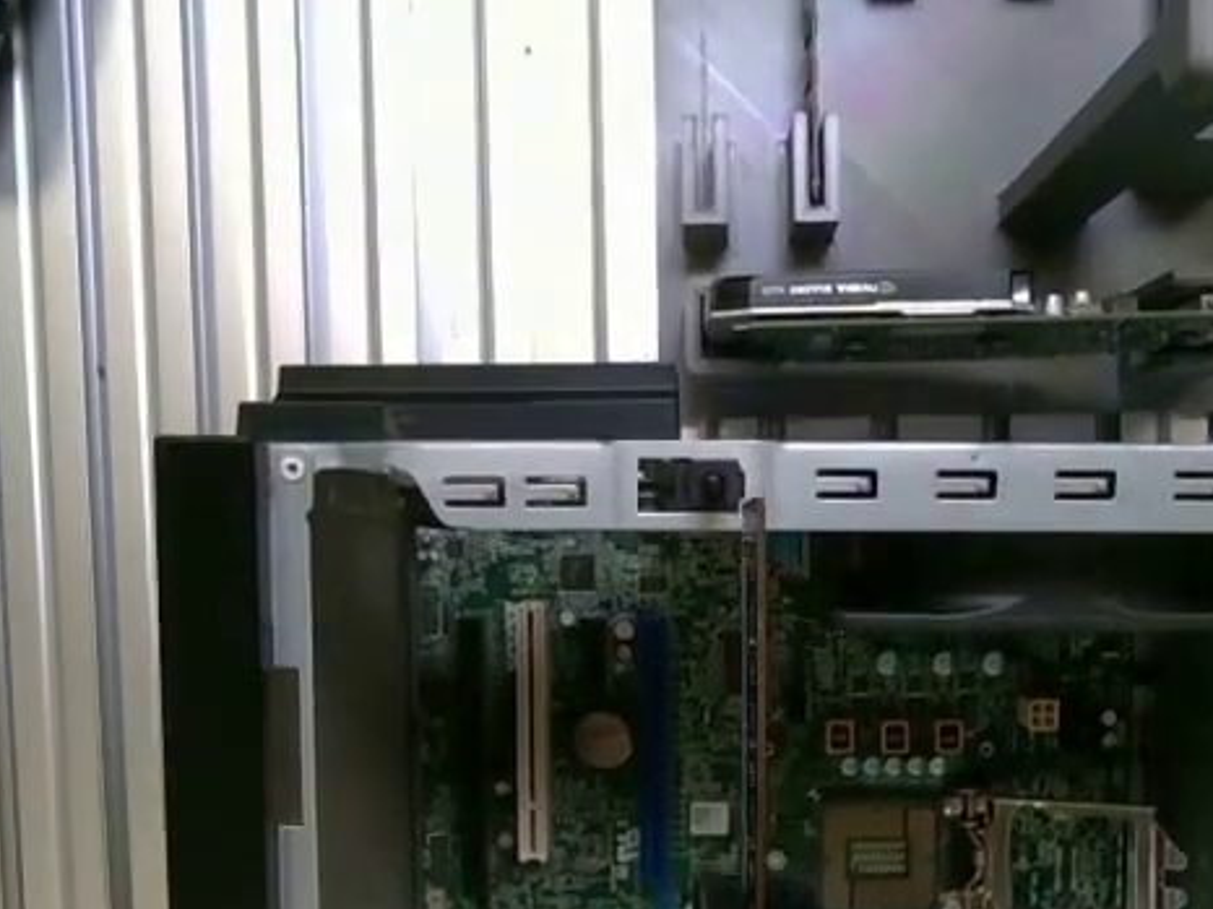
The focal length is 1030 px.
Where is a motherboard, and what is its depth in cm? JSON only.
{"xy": [959, 813], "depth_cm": 35.1}
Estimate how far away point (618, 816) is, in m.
0.353
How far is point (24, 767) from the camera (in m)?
0.369
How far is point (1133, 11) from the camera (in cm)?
34.2
